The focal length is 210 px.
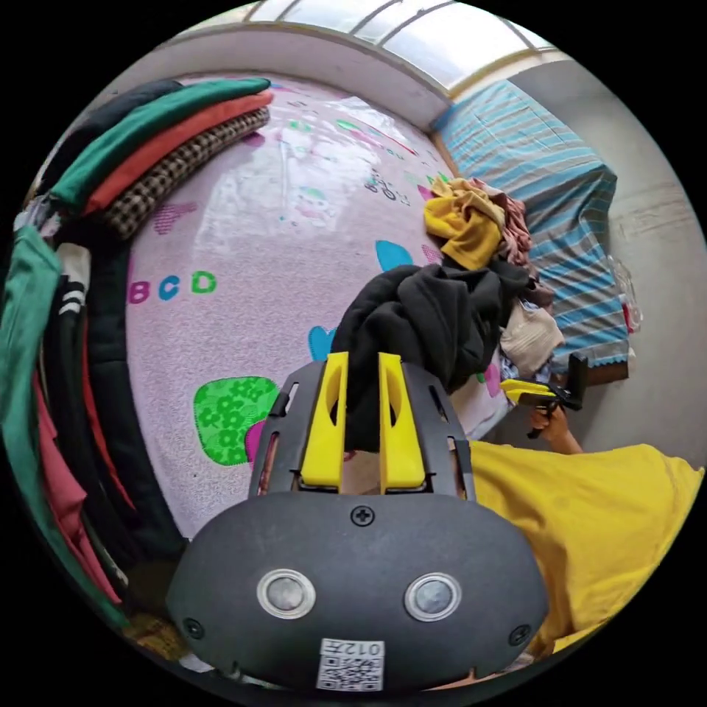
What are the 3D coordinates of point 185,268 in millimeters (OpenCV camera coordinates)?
(-268, -143, 238)

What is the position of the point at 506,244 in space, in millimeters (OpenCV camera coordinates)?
(679, -531, 714)

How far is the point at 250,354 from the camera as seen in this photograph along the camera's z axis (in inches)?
11.20

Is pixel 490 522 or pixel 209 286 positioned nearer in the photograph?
pixel 490 522

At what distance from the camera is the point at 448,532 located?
0.042 m

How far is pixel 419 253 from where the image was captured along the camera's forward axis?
54.0 cm

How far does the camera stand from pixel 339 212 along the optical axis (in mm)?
417

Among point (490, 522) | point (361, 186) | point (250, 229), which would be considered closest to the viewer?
point (490, 522)

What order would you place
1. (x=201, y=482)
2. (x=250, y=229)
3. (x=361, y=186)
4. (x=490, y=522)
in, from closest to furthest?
(x=490, y=522) < (x=201, y=482) < (x=250, y=229) < (x=361, y=186)

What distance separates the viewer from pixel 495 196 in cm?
64.2

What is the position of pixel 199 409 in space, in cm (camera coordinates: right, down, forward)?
(-21.5, 6.6, 23.0)

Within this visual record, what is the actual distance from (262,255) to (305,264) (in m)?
0.079

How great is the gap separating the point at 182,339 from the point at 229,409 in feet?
0.398

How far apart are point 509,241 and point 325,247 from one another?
0.904m

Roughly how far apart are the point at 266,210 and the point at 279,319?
0.238 m

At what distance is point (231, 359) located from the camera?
0.270 m

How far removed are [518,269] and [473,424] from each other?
27.20 inches

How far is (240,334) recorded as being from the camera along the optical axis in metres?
0.279

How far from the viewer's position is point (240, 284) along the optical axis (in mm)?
286

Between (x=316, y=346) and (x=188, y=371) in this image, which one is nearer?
(x=188, y=371)

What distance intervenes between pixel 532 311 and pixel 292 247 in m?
0.878

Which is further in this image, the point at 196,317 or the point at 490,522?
the point at 196,317

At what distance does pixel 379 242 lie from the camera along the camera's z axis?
1.518 feet
